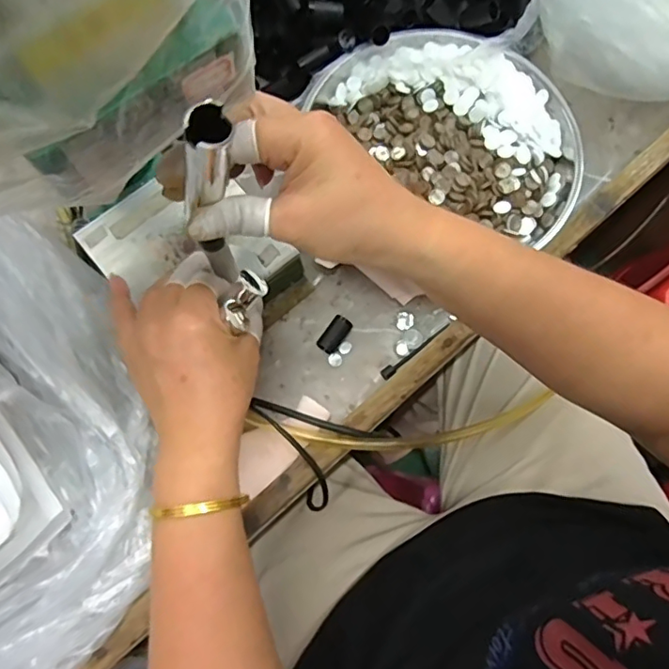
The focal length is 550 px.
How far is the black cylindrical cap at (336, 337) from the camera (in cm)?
44.0
